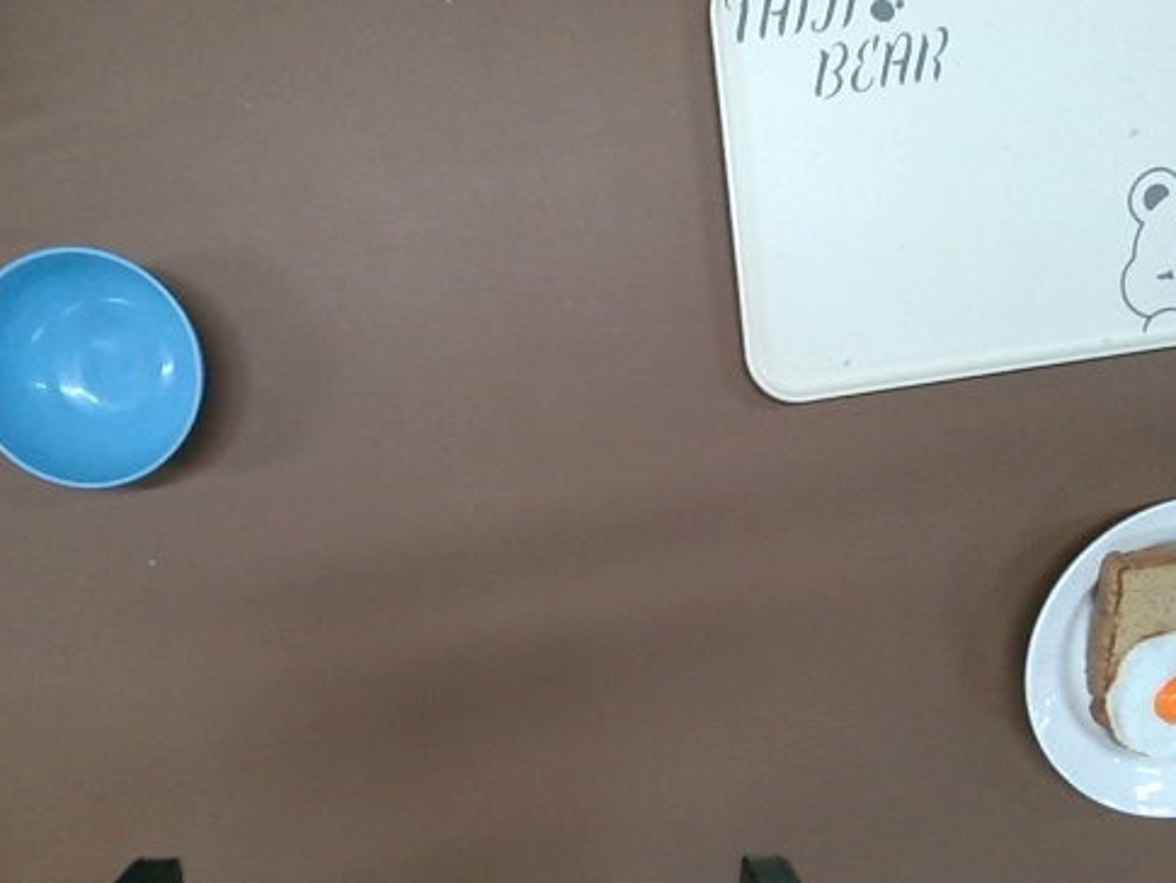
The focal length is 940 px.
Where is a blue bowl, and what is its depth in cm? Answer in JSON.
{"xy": [83, 365], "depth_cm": 56.6}
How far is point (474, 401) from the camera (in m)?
0.591
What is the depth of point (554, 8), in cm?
55.0
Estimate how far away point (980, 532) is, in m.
0.619
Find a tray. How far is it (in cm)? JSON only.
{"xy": [1009, 141], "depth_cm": 57.1}
